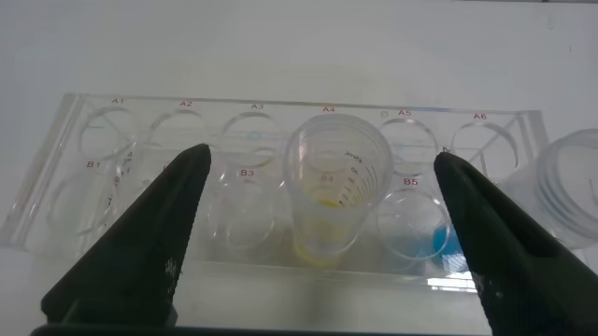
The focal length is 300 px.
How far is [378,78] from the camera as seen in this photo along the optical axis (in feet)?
0.809

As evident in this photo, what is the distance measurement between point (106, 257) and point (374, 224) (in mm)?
156

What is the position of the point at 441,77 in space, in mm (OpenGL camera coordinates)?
(118, 76, -245)

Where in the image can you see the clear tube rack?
(139, 140)

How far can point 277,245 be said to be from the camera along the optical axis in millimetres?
191

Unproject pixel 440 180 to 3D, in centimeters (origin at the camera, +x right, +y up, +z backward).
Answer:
(5.3, -0.3, -11.3)

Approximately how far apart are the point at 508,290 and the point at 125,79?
28.4cm

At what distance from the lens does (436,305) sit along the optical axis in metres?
0.177

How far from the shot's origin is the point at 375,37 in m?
0.265

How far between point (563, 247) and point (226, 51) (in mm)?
258

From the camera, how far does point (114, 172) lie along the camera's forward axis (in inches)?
8.41

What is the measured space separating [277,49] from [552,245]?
0.239m

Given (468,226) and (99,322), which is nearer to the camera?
(99,322)

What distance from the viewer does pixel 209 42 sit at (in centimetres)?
26.7

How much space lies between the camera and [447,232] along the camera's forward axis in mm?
158

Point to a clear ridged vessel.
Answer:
(572,188)

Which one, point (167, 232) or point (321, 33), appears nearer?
point (167, 232)

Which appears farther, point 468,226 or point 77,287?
point 468,226

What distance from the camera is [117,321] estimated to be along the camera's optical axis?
0.063m
